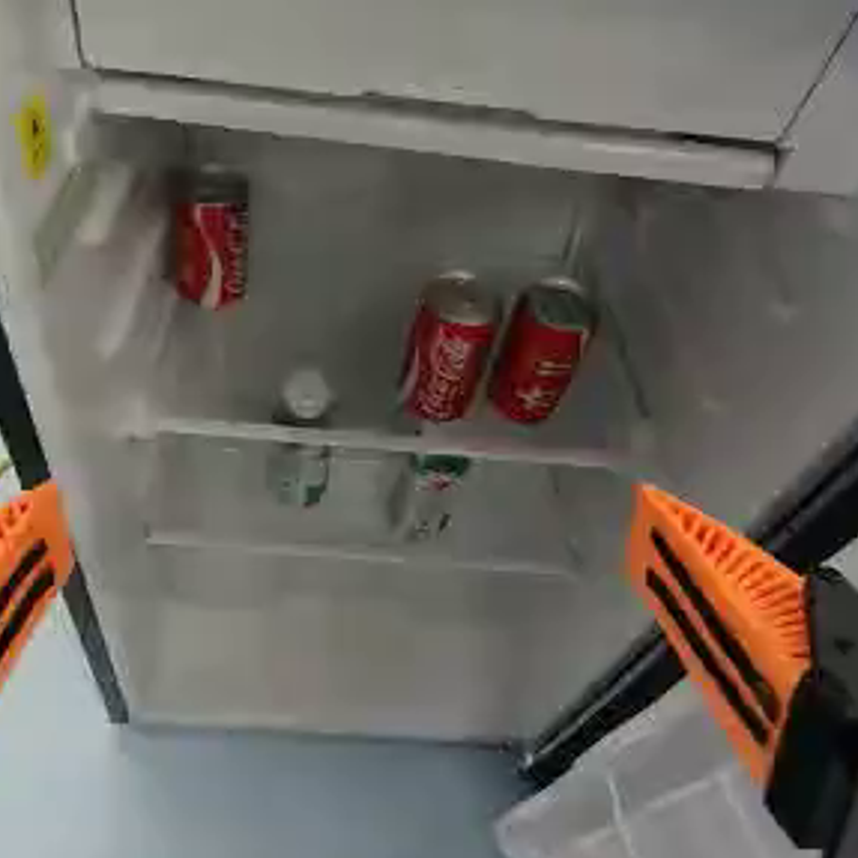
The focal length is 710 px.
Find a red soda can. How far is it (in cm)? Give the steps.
Pixel: (210, 195)
Opposite edges: (206, 306), (215, 166)
Span in the image = √((215 - 206)² + (306 - 166)²) = 140 px
Physical span ≈ 11.1 cm
Distance from the camera = focal length × physical span / span in the image = 710 × 11.1 / 140 = 56.3 cm
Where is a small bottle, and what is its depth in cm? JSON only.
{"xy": [297, 464], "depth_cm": 63.3}
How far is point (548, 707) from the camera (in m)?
0.71
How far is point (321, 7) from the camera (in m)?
0.30
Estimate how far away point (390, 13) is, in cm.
30.3
